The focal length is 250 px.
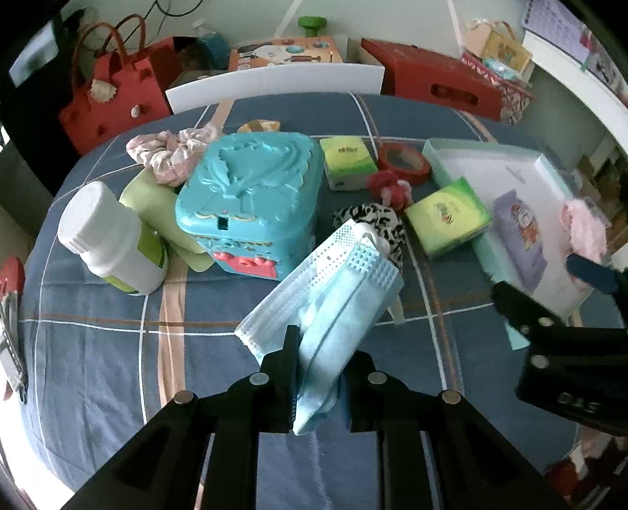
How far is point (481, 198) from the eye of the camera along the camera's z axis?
23.2cm

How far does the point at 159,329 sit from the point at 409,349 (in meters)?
0.197

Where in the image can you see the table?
[96, 354]

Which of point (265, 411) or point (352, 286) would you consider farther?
point (352, 286)

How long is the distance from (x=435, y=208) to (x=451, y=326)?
3.79 inches

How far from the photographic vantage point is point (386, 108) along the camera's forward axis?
0.319 metres

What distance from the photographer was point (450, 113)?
0.339 meters

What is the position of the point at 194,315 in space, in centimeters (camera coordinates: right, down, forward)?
(-9.4, 4.6, 17.2)

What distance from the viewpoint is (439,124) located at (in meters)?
0.309

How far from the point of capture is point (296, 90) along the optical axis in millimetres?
372

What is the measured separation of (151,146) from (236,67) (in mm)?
358

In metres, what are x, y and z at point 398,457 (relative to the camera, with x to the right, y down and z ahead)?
(0.021, 0.049, 0.041)

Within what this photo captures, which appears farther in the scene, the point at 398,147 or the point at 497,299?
the point at 398,147

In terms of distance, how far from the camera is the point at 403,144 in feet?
0.889

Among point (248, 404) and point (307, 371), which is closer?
point (248, 404)

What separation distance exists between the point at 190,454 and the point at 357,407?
2.13 inches

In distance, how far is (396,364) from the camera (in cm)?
15.5

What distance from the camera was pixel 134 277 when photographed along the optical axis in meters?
0.153
